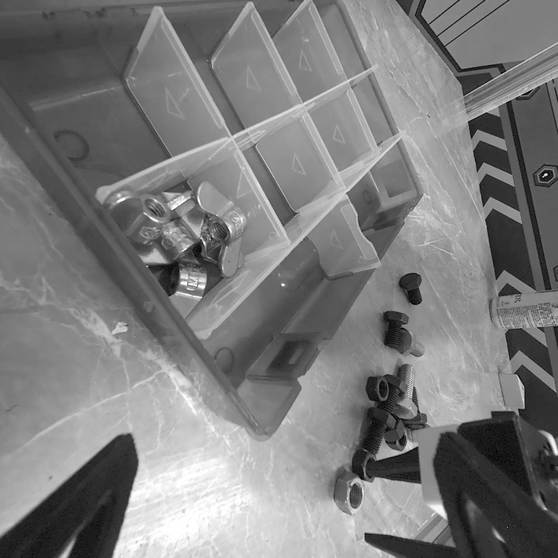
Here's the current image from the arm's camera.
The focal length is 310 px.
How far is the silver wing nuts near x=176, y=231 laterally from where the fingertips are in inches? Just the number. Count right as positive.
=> -2.3
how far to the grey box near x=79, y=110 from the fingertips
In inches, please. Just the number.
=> 7.5
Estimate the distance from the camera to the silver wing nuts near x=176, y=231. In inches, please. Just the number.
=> 6.7
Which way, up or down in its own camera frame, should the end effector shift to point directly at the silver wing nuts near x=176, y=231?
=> up
